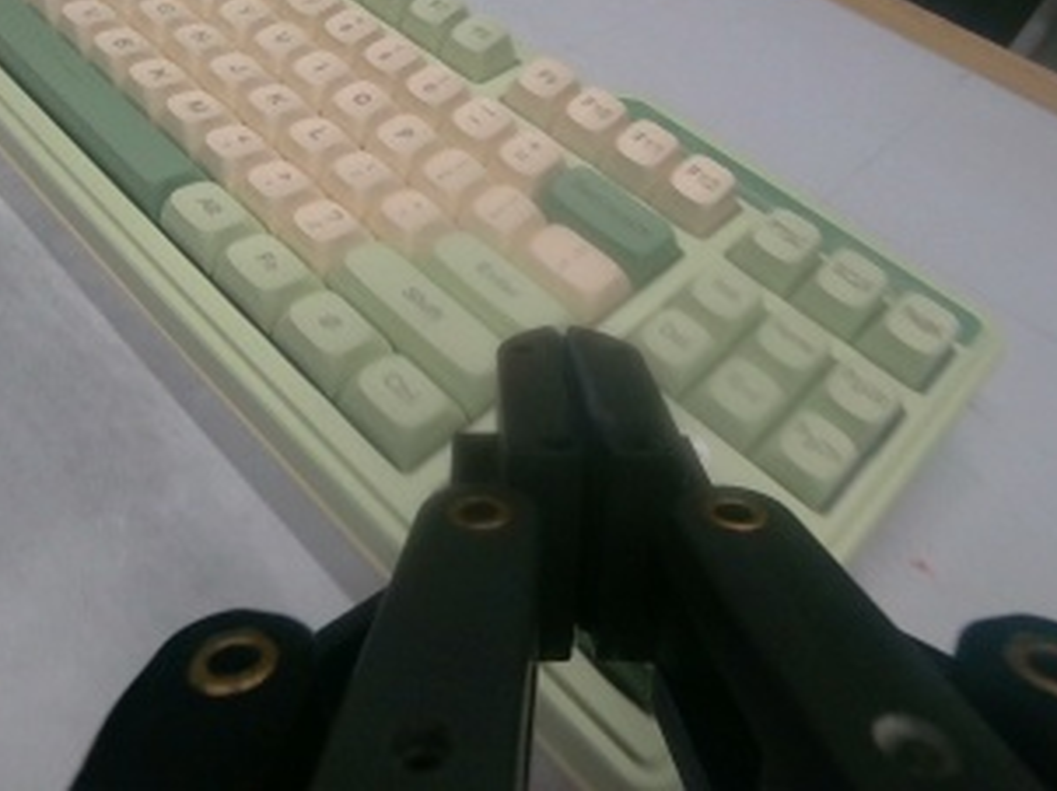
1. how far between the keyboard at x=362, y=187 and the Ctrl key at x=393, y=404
Somewhere around 65 millimetres.
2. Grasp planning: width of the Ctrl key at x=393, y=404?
22 millimetres or so.
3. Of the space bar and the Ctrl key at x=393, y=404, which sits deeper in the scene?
It's the space bar.
